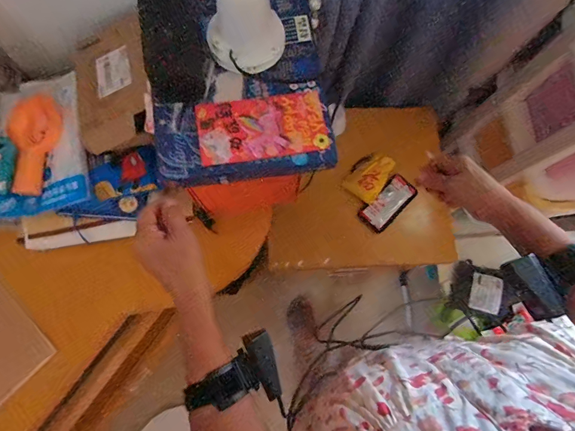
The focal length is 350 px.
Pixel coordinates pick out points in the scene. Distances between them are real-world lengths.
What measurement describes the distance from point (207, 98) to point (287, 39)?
0.143 m

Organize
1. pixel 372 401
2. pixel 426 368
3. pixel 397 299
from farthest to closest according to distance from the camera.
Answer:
pixel 397 299, pixel 426 368, pixel 372 401

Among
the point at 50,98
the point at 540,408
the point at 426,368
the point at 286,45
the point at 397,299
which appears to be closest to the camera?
the point at 540,408

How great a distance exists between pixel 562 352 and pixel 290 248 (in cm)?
79.8

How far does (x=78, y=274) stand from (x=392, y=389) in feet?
1.865

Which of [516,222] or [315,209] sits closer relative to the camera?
[516,222]

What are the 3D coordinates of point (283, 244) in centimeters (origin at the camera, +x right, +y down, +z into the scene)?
(-1.1, 8.6, 102.5)

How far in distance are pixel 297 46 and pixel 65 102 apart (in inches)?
14.57

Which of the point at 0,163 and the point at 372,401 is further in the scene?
the point at 0,163

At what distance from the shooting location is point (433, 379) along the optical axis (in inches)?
10.65

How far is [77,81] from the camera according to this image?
1.828 ft

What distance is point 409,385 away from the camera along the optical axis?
0.268m

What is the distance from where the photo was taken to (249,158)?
44.4 cm

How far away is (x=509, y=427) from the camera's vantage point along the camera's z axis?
0.667 ft

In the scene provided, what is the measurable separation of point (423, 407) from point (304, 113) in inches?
14.12

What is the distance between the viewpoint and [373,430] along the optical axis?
0.794ft

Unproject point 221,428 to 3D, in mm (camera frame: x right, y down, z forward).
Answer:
(-64, 208, 332)

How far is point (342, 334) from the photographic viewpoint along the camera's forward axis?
101.6 cm

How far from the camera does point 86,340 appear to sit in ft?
1.951

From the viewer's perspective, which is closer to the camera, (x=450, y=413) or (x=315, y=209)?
(x=450, y=413)

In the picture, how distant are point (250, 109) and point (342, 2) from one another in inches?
9.71

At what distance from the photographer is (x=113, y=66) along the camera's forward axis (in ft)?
1.772

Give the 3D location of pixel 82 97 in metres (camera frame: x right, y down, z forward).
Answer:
(-0.314, -0.181, 0.545)
